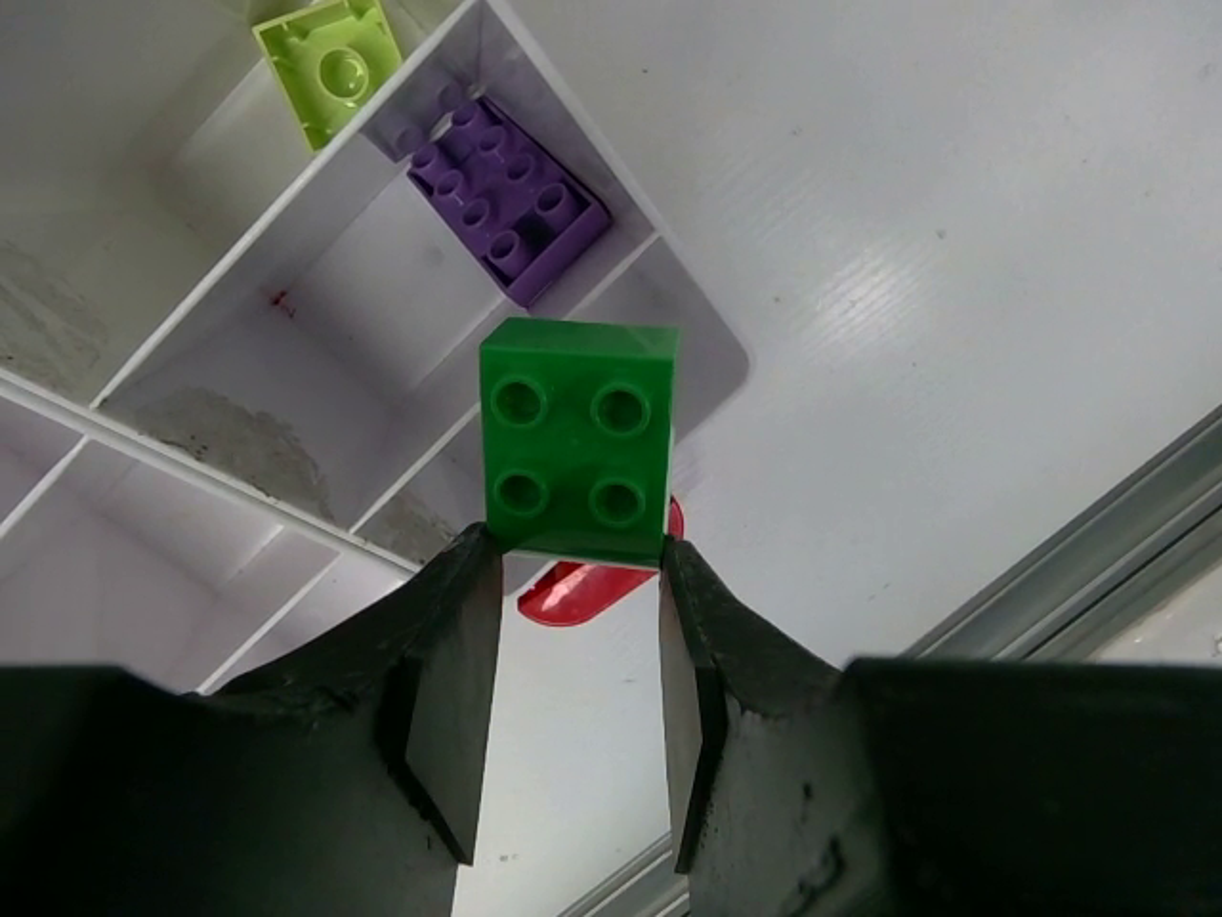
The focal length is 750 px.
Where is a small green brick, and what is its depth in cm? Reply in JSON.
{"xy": [575, 392], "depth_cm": 12.0}
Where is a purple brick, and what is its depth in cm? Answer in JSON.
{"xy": [506, 199], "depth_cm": 19.2}
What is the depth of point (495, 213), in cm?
19.0
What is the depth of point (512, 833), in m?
0.321
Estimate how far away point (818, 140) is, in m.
0.235
